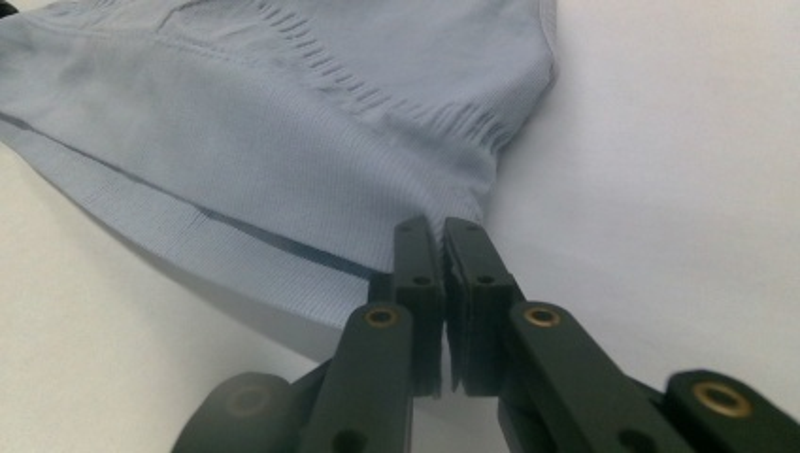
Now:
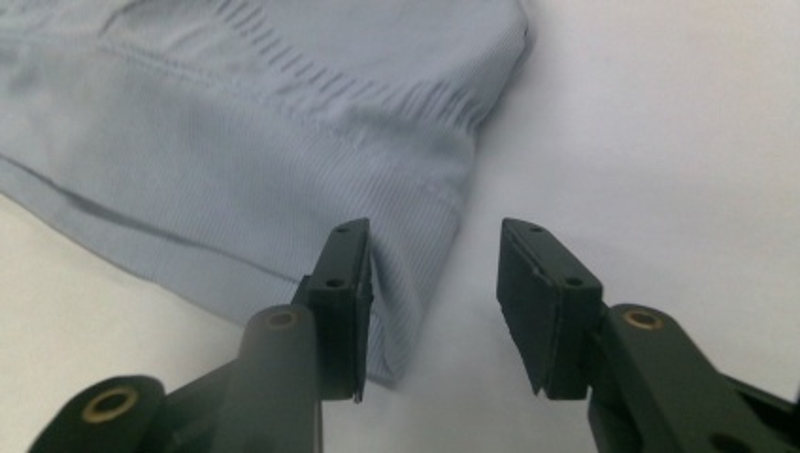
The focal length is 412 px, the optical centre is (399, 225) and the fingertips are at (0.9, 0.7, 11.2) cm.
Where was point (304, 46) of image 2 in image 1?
[344, 58]
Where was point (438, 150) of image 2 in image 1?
[463, 165]
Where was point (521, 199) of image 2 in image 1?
[538, 220]
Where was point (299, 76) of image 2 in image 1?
[338, 82]
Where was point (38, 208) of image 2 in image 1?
[73, 189]
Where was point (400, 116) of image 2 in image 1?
[431, 129]
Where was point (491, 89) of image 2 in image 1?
[516, 116]
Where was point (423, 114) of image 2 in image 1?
[452, 130]
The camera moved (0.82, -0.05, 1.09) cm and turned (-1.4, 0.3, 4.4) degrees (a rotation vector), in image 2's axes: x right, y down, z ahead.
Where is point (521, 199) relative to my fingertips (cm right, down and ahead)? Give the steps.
Match in image 1: (538, 220)
Lens distortion: small
Without the rotation = (538, 220) rotated by (1.4, -0.3, -4.4) degrees = (535, 199)
Shift in x = 535 - 521 = 14 px
Pixels from centre = 535 - 399 = 136 px
Depth = (focal length · move right - pixels from centre · move ahead) / shift = (412 · 0.82 - 136 · 1.09) / 14 = (337.84 - 148.24) / 14 = 189.6 / 14 = 13.5 cm
Right of the camera = (x - centre x) · depth / focal length = (521 - 399) · 13.5 / 412 = 4.0 cm
Down from the camera = (y - centre y) · depth / focal length = (199 - 225) · 13.5 / 412 = -0.9 cm
From the fingertips = (right, down, depth) - fingertips = (4.0, -0.9, 13.5) - (0.9, 0.7, 11.2) = (3.1, -1.6, 2.3) cm
Is that point where the fingertips would close? no
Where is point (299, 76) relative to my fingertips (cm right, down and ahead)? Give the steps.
Match in image 1: (338, 82)
Lens distortion: small
Without the rotation = (338, 82) rotated by (1.4, -0.3, -4.4) degrees = (324, 76)
Shift in x = 324 - 299 = 25 px
Pixels from centre = 324 - 399 = -75 px
Depth = (focal length · move right - pixels from centre · move ahead) / shift = (412 · 0.82 - (-75) · 1.09) / 25 = (337.84 - (-81.75)) / 25 = 419.59 / 25 = 16.8 cm
Right of the camera = (x - centre x) · depth / focal length = (299 - 399) · 16.8 / 412 = -4.1 cm
Down from the camera = (y - centre y) · depth / focal length = (76 - 225) · 16.8 / 412 = -6.1 cm
From the fingertips = (right, down, depth) - fingertips = (-4.1, -6.1, 16.8) - (0.9, 0.7, 11.2) = (-5.0, -6.8, 5.6) cm
Is that point where the fingertips would close? no
